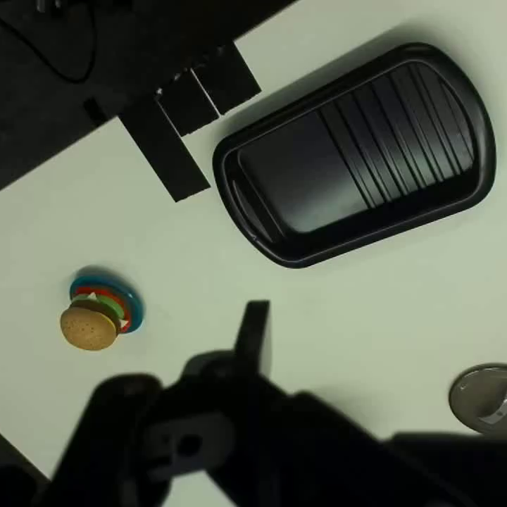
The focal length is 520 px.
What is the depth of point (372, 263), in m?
0.551
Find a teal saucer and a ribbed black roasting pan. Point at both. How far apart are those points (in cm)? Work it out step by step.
Teal saucer: at (136, 310), depth ≈ 66.0 cm
Ribbed black roasting pan: at (361, 154), depth ≈ 48.4 cm
Difference in the image plane ≈ 31.6 cm
Depth difference = 66.0 − 48.4 = 17.6 cm
Distance = √(difference in the image plane² + depth difference²) = √(31.6² + 17.6²) = 36.2 cm
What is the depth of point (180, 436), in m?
0.113
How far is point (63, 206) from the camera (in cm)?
61.1
